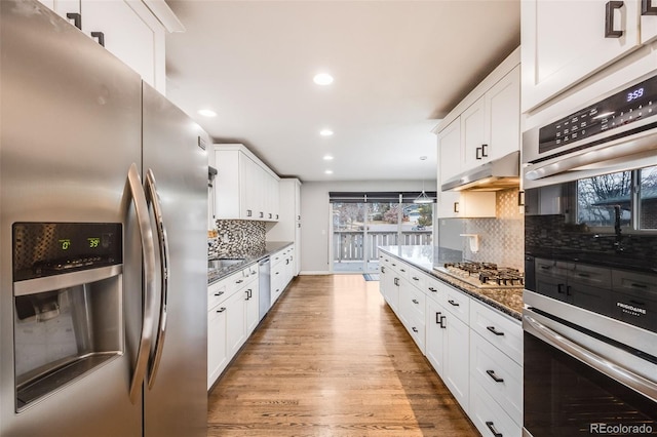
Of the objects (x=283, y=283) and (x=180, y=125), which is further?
(x=283, y=283)

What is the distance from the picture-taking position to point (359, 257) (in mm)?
8016

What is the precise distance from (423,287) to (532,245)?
171 cm

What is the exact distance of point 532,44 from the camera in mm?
1068

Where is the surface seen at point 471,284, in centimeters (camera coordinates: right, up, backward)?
(90, -42, -182)

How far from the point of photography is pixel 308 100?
255cm

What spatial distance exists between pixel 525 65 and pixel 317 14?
103cm

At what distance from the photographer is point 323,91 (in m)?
2.39

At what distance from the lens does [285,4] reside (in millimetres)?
1460

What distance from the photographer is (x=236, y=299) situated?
270cm

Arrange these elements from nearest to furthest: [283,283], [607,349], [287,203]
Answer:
[607,349] < [283,283] < [287,203]

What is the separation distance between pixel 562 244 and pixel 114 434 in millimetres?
1443

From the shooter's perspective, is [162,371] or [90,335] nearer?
[90,335]

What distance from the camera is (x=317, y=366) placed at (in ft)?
8.64

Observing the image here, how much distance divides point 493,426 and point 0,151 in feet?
6.93

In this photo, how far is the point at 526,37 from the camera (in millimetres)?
1108

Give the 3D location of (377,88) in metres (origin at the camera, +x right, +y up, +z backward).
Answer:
(0.40, 1.06, -2.35)

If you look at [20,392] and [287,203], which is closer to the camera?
[20,392]

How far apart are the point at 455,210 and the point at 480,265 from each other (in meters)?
0.57

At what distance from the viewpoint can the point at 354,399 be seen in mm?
2143

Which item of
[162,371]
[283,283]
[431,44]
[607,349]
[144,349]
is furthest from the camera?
[283,283]

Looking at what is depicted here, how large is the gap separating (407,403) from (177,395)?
5.35ft

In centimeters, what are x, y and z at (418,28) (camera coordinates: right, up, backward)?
(51, 108, -163)
